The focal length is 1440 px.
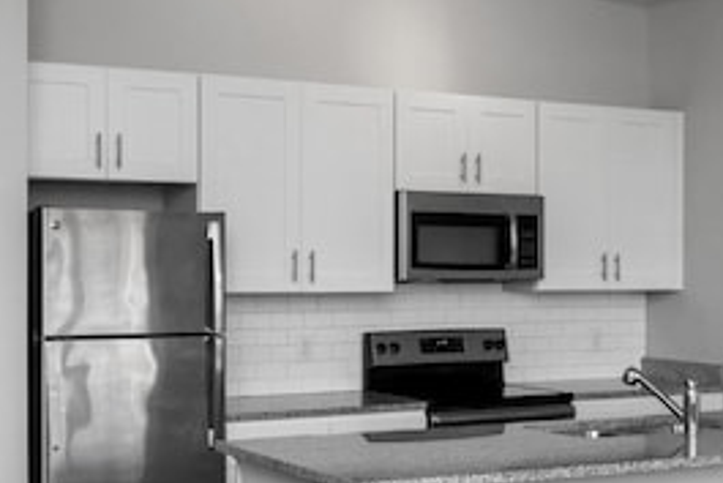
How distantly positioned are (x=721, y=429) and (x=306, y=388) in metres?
2.22

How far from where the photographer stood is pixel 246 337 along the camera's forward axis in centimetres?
596

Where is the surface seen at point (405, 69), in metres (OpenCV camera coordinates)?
(0.20, -0.75, 6.41)

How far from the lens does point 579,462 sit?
356 centimetres

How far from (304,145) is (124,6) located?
88cm

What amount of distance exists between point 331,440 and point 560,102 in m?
3.12

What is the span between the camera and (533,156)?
635 centimetres

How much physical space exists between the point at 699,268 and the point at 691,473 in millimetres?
2764

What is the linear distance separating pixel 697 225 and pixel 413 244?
147 cm

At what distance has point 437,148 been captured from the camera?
6120 mm

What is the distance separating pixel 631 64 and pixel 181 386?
300 centimetres

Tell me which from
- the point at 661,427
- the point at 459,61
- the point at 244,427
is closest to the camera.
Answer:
the point at 661,427

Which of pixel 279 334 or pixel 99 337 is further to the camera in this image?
pixel 279 334

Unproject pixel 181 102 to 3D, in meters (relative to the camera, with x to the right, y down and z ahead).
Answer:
(-0.67, -0.52, 5.53)

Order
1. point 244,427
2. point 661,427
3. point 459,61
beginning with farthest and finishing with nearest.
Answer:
point 459,61 → point 244,427 → point 661,427

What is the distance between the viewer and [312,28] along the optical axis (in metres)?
6.22

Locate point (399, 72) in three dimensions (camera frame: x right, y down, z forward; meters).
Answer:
(0.17, -0.74, 6.40)

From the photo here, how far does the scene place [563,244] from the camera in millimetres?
6425

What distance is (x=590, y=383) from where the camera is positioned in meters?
6.62

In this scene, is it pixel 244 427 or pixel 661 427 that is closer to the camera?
pixel 661 427

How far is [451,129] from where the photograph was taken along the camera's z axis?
20.2 ft

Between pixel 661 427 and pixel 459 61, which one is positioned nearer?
pixel 661 427

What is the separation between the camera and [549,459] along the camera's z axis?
3.59 m
